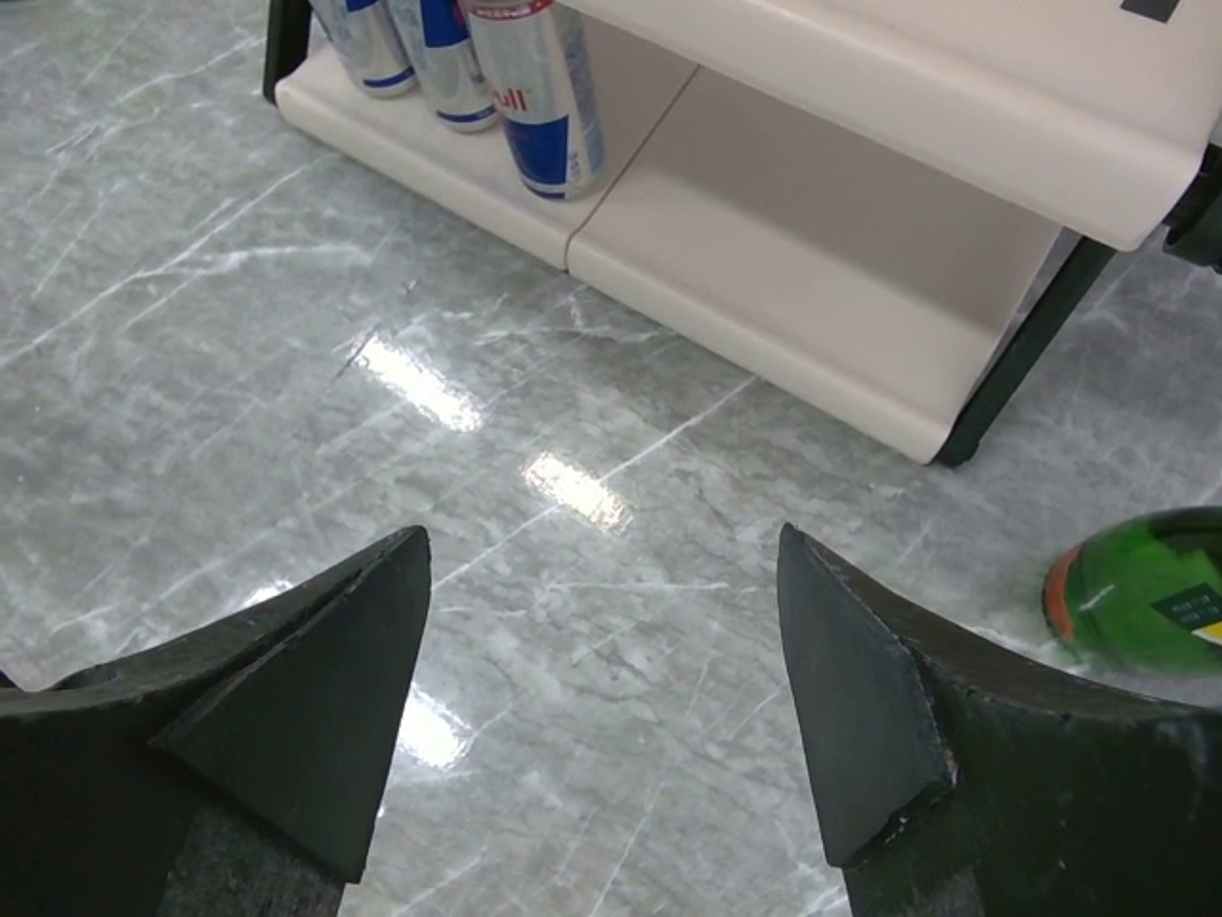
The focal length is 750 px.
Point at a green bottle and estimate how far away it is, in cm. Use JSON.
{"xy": [1135, 593], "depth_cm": 29.4}
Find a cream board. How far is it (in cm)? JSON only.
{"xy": [1075, 109], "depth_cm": 19.0}
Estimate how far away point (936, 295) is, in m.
0.398
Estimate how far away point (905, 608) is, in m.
0.100
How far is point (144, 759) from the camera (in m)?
0.063
